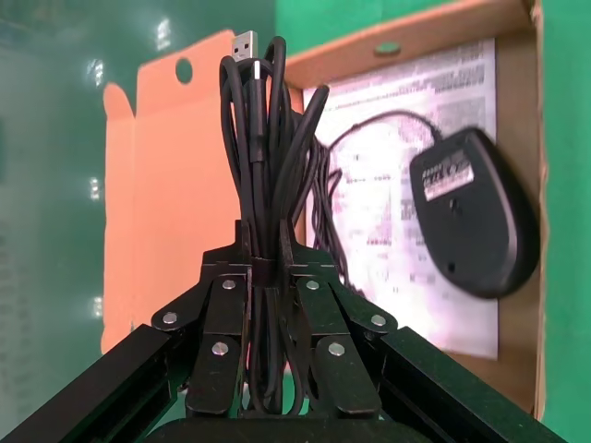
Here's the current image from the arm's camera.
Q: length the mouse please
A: 4.1 in
